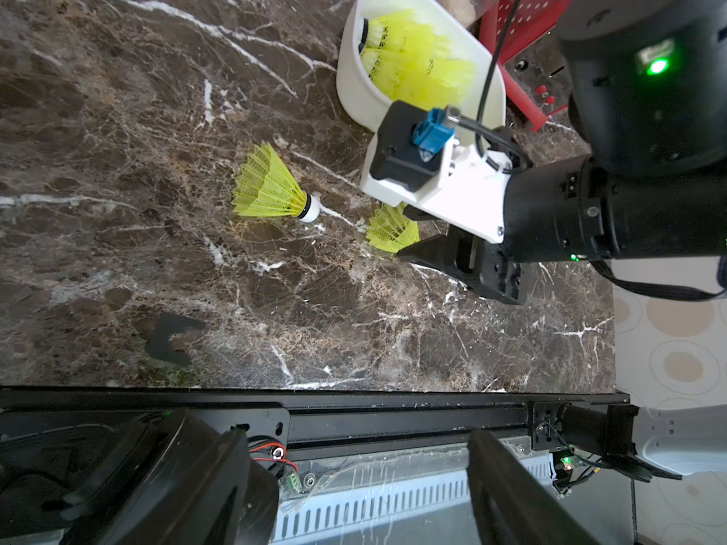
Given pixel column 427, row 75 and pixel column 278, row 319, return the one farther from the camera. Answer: pixel column 427, row 75
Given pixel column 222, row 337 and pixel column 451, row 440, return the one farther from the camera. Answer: pixel column 451, row 440
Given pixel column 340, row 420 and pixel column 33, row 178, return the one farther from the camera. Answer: pixel column 340, row 420
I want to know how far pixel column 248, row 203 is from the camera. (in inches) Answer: approx. 10.0 in
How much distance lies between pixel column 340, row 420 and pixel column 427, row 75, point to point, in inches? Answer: approx. 15.2 in
